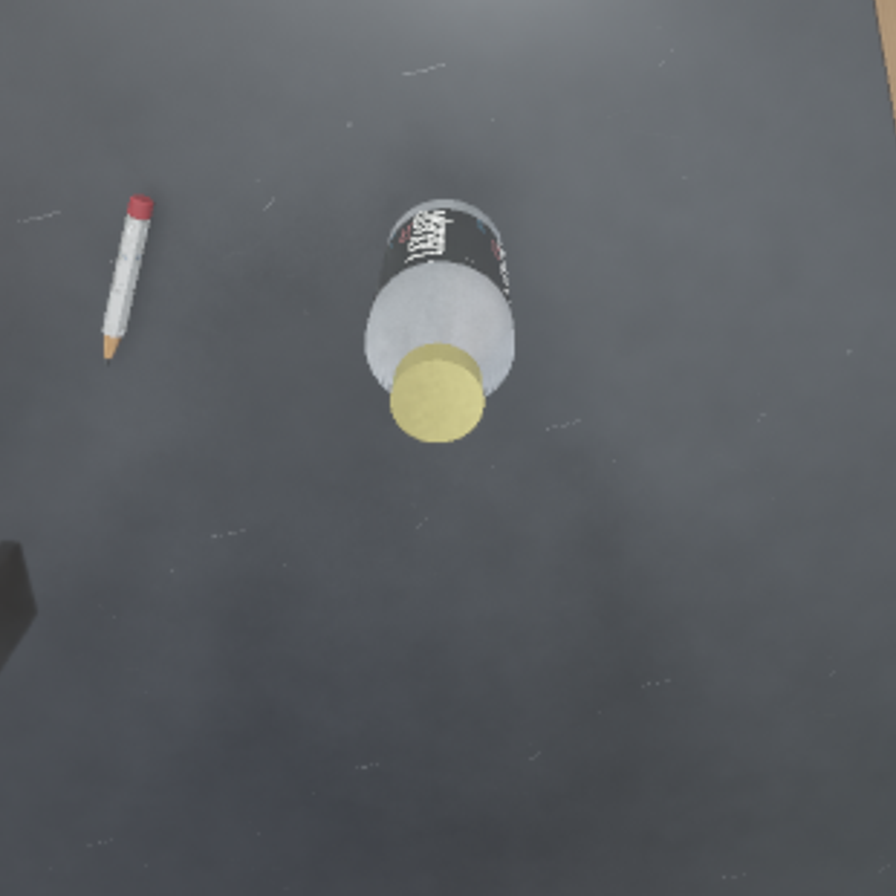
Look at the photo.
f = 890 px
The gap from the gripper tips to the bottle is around 21 cm.
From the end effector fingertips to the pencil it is 36 cm.
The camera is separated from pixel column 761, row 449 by 46 cm.
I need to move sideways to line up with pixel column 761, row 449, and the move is 14 cm right.
